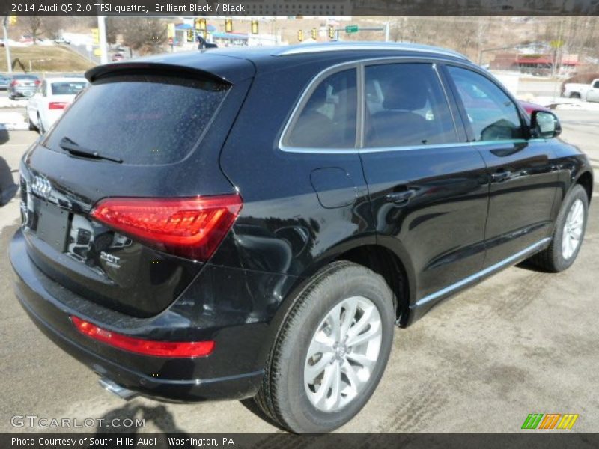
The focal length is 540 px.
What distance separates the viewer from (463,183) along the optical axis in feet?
10.1

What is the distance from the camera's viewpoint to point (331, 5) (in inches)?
1983

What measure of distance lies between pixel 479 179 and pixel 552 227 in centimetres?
148

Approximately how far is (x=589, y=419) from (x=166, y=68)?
271 cm

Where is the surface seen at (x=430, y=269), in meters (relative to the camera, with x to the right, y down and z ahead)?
(0.74, 0.25, 3.00)

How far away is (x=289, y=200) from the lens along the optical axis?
2.21 meters

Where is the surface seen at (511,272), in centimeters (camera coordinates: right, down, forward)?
(190, 43, 479)

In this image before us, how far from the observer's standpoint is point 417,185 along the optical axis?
9.12ft

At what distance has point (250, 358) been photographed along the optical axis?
219 centimetres

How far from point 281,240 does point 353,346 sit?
30.9 inches

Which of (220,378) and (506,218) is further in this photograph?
(506,218)

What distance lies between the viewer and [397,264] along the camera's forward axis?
2.82 meters

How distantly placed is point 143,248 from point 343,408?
1.30 metres

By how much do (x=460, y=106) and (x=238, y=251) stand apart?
189 cm

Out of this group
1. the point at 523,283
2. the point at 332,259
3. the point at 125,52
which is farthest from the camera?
the point at 125,52

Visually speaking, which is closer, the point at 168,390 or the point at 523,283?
the point at 168,390

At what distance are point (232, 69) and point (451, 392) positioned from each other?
6.73 feet

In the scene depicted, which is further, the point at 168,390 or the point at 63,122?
the point at 63,122

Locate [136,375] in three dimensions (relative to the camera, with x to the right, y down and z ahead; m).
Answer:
(-0.64, 0.59, 2.10)

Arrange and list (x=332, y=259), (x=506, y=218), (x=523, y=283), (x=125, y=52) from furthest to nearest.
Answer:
(x=125, y=52)
(x=523, y=283)
(x=506, y=218)
(x=332, y=259)

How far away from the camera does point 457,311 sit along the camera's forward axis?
394 cm

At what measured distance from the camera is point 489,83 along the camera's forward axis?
3.67 m

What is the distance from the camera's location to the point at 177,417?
2707mm
